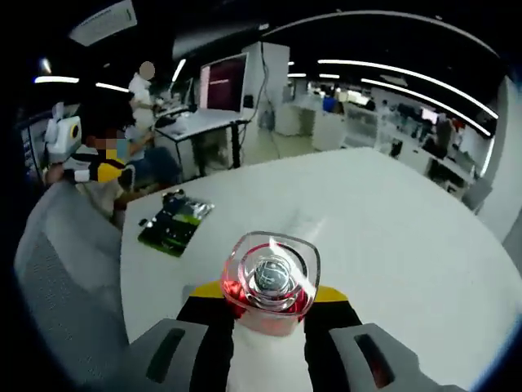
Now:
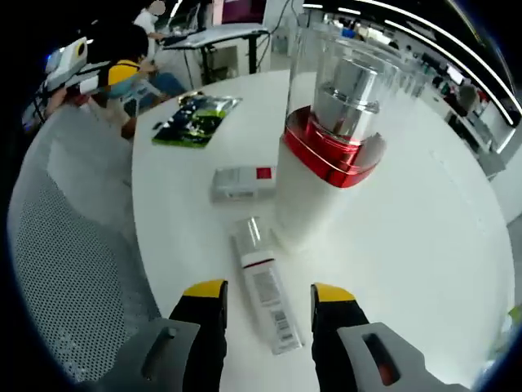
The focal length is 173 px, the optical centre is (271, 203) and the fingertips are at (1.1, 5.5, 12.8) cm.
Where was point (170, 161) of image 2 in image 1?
[152, 264]
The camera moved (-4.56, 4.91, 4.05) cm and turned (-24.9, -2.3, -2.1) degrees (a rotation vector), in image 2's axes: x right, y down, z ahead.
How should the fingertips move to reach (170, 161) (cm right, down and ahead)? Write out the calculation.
In image 1: (152, 264)
Lens distortion: too large to triangulate
Depth by eye ≈ 21.7 cm
Right of the camera ≈ -14.7 cm
Down from the camera ≈ -6.2 cm
Offset = (right, down, depth) - fingertips = (-14.7, -6.2, 21.7) - (1.1, 5.5, 12.8) = (-15.8, -11.7, 8.9) cm
Is that point where the fingertips would close? no
